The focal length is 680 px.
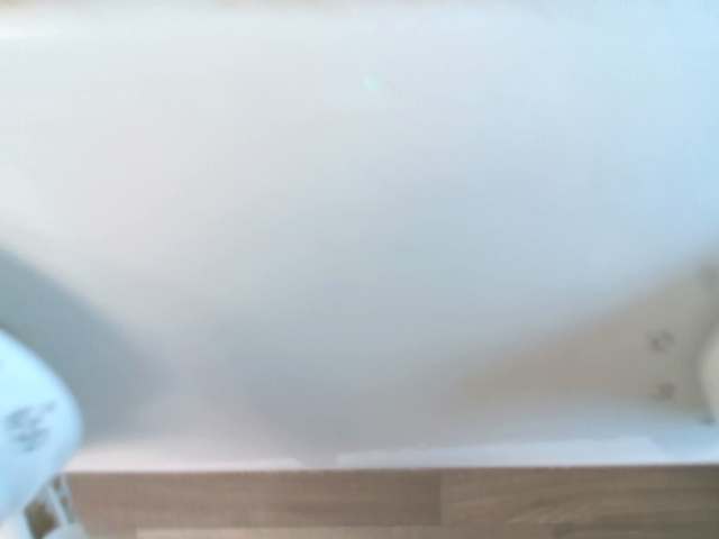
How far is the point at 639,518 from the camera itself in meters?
0.90

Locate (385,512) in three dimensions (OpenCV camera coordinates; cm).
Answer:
(3.2, 32.3, 88.7)

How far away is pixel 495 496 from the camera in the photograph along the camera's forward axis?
0.89 metres

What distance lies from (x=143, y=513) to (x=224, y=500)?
103mm

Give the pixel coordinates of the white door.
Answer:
(360, 247)

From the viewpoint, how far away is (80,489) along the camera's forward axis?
2.893 ft

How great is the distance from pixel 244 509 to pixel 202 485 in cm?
6.2

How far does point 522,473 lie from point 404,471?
0.15 metres

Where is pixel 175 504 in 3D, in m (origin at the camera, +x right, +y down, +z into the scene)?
(-0.238, 0.310, 0.881)

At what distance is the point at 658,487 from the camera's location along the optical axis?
0.90 m

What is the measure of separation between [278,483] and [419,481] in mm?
184

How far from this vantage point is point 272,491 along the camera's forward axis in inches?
34.96

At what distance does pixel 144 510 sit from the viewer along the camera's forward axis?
0.88m

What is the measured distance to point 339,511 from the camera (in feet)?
2.90

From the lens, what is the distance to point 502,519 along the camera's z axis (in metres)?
0.89
